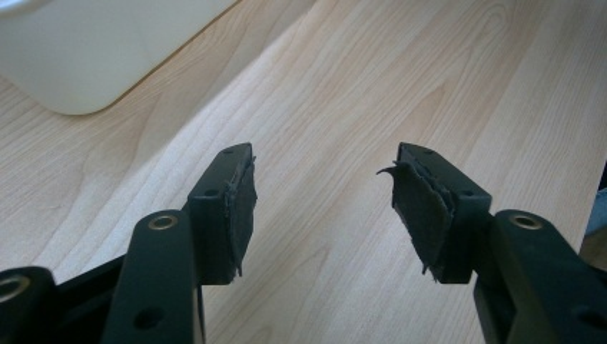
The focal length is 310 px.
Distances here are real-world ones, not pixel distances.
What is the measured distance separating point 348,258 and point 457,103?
13.6 centimetres

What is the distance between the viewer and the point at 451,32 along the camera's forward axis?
245 mm

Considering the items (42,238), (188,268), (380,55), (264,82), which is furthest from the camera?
(380,55)

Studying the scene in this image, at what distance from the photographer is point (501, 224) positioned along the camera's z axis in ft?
0.234

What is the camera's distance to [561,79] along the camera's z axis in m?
0.241

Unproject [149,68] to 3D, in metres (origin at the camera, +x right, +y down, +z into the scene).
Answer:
(-0.093, -0.063, 0.187)

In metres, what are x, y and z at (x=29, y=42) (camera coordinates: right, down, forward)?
(-0.114, -0.054, 0.128)

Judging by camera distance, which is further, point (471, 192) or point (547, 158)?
point (547, 158)

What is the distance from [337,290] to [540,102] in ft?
0.676

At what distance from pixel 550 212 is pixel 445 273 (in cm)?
16.2

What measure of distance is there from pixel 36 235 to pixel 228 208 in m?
0.135

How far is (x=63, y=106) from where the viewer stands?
0.543 feet

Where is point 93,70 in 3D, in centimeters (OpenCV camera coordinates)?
(-10.6, -5.1, 15.6)

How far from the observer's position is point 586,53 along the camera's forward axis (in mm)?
256

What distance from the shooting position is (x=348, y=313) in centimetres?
15.6

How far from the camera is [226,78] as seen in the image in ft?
0.656

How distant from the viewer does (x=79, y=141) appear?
17.1cm

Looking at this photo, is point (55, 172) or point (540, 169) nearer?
point (55, 172)

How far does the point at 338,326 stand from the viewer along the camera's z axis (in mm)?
153

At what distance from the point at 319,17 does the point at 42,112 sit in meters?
0.189

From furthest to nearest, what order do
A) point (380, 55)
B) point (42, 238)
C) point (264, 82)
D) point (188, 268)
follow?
point (380, 55), point (264, 82), point (42, 238), point (188, 268)

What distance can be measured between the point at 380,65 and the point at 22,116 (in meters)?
0.222

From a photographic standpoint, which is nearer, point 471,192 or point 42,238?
point 471,192
